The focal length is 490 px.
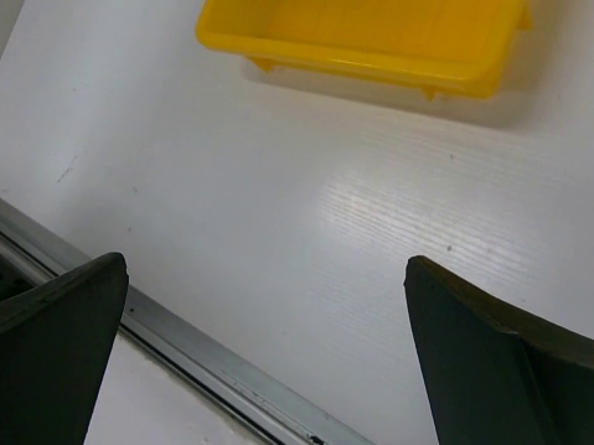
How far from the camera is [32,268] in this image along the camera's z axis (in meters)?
0.53

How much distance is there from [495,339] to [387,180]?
269 millimetres

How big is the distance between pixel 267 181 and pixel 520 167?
190mm

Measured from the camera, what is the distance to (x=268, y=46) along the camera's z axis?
1.152 ft

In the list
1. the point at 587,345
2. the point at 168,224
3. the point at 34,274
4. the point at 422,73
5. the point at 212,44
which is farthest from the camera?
the point at 34,274

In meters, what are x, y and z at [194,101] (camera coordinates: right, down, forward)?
(-0.100, -0.118, 0.465)

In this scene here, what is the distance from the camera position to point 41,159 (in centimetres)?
57.7

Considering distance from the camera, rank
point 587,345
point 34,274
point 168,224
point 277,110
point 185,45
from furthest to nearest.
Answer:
1. point 34,274
2. point 185,45
3. point 168,224
4. point 277,110
5. point 587,345

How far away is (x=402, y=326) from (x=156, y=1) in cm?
43.5

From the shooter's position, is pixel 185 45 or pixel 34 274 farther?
pixel 34 274

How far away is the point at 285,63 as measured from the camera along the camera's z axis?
0.41 meters

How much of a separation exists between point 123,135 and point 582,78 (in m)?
0.42

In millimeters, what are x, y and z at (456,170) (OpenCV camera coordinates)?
(107, -35, 328)

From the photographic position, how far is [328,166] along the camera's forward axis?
376 millimetres

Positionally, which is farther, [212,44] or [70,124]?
[70,124]

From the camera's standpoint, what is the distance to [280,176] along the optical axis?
1.301ft

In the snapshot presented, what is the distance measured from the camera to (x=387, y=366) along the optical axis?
1.067ft

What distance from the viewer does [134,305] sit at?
1.496 ft

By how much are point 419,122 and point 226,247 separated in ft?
0.61

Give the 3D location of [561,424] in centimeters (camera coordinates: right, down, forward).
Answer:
(3.6, 2.8, 6.8)

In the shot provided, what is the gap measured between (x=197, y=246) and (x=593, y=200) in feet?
0.97

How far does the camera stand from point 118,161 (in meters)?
0.50
